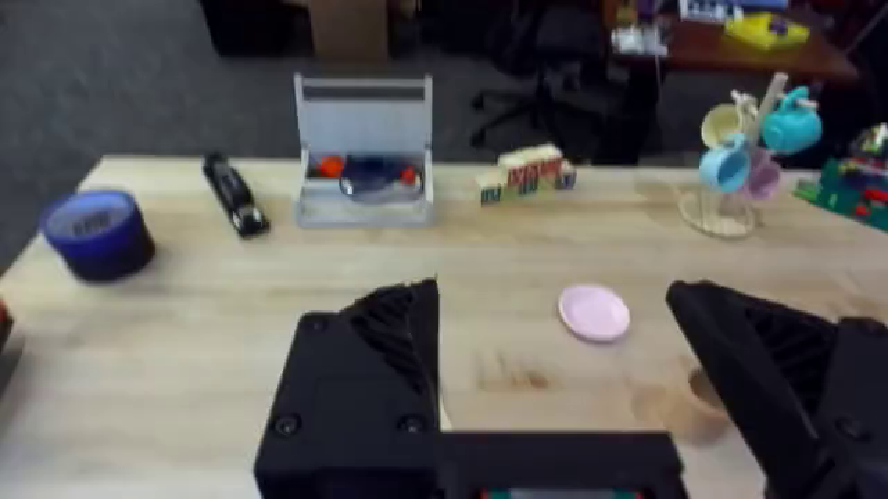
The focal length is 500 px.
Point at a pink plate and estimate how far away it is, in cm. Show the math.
Pixel: (595, 312)
Edges: (559, 313), (629, 313)
Size in pixels = 629 - 559 = 70 px
Real size ≈ 7.9 cm
Distance = focal length · real size / size in pixels = 500 · 7.9 / 70 = 56.4 cm
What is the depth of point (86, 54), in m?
3.143
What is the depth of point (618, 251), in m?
0.659
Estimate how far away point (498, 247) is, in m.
0.657
